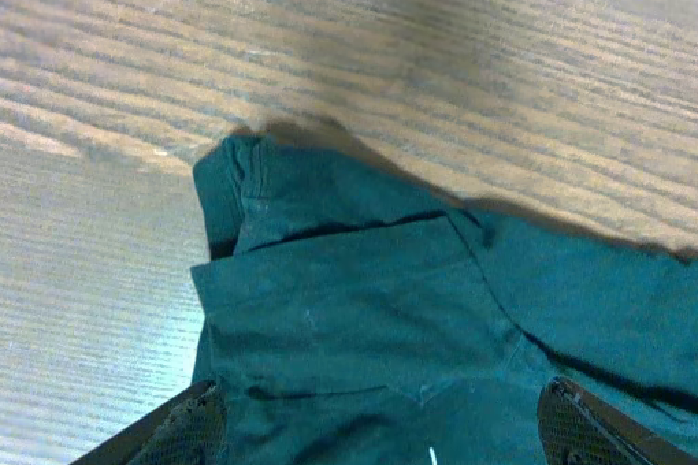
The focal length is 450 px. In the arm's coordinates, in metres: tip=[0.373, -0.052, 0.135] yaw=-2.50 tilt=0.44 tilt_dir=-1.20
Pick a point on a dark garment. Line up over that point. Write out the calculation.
Dark garment: pixel (403, 308)
Spot straight below the gripper: (349, 302)
Gap right in the picture: about 0.027 m
Gap up in the picture: about -0.003 m
Picture right, in the arm's axes = (cos(yaw), sin(yaw)) = (cos(-2.50), sin(-2.50)) = (-0.801, -0.598)
Picture up, in the arm's axes = (-sin(yaw), cos(yaw)) = (0.598, -0.801)
Move = gap right * picture right + gap up * picture up = 0.027 * (-0.801, -0.598) + (-0.003) * (0.598, -0.801) = (-0.023, -0.014) m
Target = tip + move = (0.373, -0.052) + (-0.023, -0.014) = (0.350, -0.066) m
Length of the move = sqrt((-0.023)^2 + (-0.014)^2) = 0.027 m
Lined up to begin with (within 0.02 m)? 0.027 >= 0.02, so no
